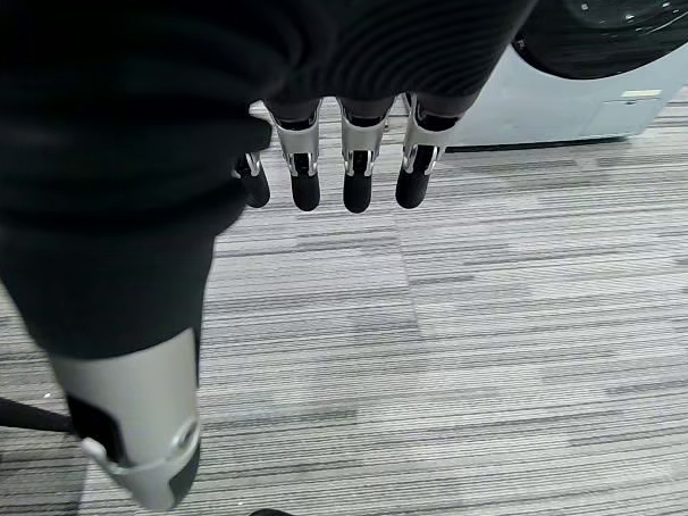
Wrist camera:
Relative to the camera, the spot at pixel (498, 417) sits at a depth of 22.5 inches.
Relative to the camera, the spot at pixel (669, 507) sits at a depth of 20.2 inches.
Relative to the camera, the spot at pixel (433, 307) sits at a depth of 26.4 inches.
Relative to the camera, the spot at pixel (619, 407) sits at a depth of 23.3 inches.
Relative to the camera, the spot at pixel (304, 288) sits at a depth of 26.5 inches.
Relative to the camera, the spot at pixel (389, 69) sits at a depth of 3.1 inches.
